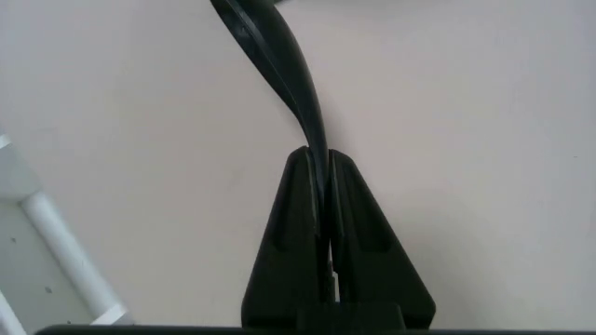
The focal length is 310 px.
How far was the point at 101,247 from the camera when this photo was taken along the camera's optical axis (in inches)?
7.08

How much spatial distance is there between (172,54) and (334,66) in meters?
0.123

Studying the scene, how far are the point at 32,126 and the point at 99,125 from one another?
0.131ft

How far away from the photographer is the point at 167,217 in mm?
189

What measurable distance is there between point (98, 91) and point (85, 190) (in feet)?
0.233

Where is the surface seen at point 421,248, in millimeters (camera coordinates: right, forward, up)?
(86, 208, -56)

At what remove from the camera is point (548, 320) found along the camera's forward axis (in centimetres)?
20.5

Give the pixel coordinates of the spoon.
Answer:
[278,56]

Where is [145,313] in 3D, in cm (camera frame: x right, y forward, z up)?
(-8.5, 17.3, -8.4)

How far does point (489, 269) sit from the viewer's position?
0.211m

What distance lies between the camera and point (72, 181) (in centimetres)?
18.8

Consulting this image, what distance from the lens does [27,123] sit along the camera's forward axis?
0.644 ft

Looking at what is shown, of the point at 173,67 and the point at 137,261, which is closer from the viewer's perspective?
the point at 137,261

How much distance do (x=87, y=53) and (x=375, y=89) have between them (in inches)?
8.37

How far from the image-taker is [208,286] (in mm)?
180

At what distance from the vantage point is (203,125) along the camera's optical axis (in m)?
0.213

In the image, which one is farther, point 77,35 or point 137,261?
point 77,35
